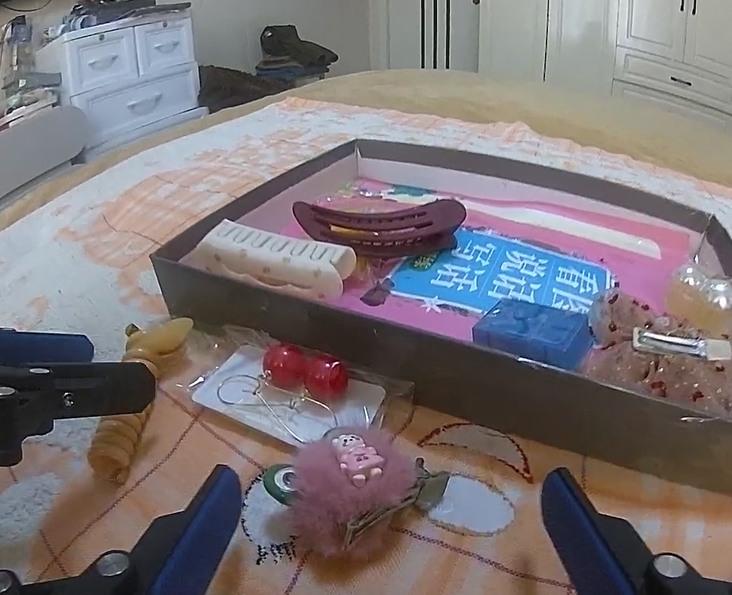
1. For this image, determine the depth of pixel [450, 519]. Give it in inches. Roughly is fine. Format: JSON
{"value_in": 5}
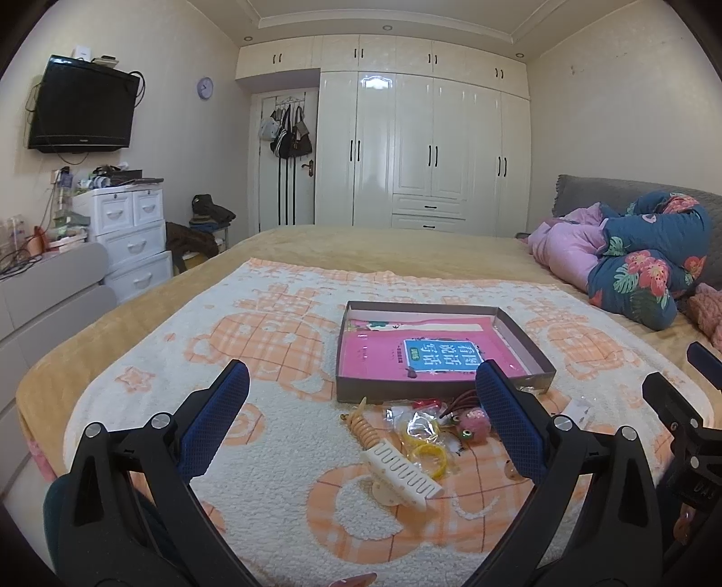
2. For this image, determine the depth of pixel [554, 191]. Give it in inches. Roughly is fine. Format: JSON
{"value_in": 83}
